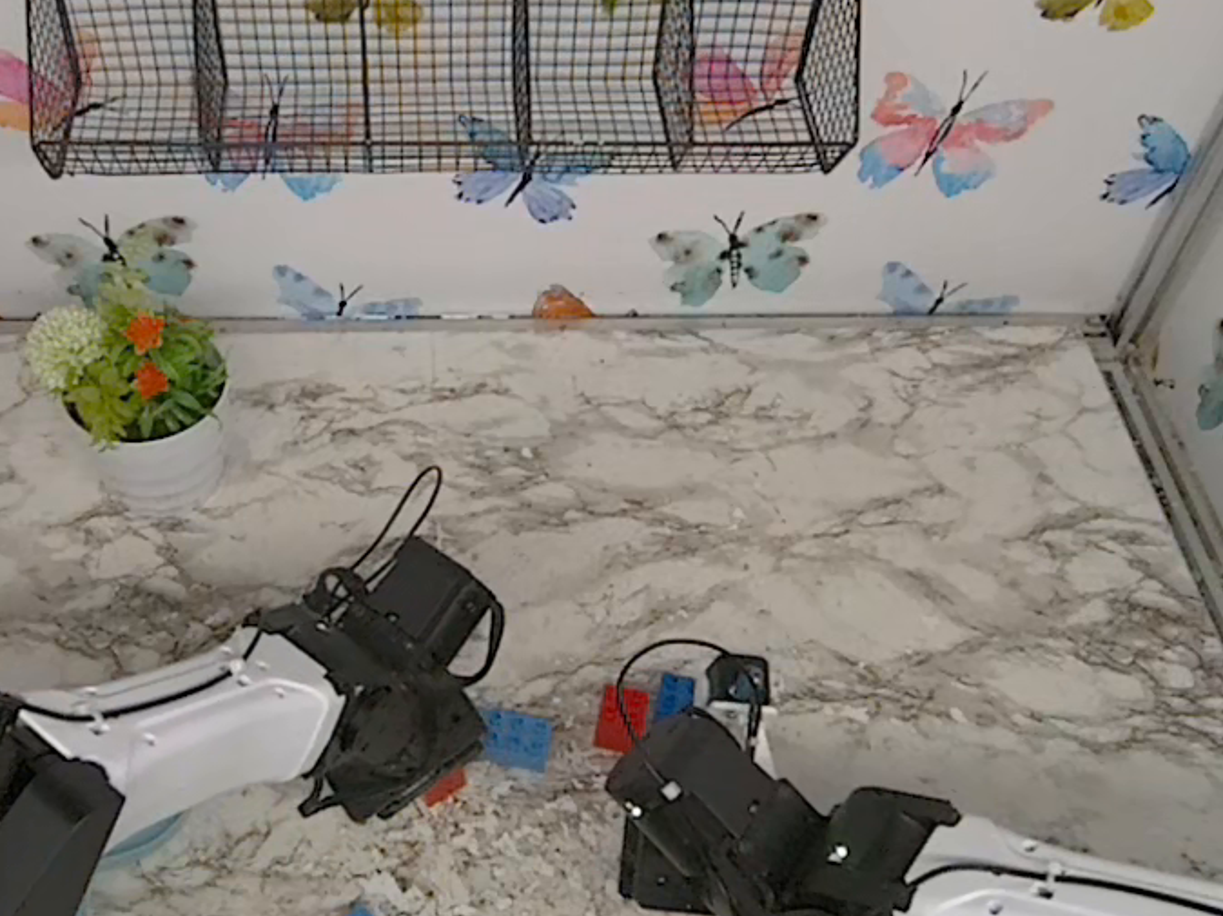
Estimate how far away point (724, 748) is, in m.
0.67
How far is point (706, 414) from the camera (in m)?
1.17
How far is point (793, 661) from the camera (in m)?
1.02
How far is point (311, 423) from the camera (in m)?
1.17
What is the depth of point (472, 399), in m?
1.19
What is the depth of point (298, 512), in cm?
110.6
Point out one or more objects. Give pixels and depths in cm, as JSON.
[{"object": "white pot artificial plant", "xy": [151, 390], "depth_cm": 99.2}]
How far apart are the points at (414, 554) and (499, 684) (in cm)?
27.6
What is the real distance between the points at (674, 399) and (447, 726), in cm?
45.1
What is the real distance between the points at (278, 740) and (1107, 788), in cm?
64.7
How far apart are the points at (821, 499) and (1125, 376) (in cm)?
36.3
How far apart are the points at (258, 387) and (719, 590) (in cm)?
42.7
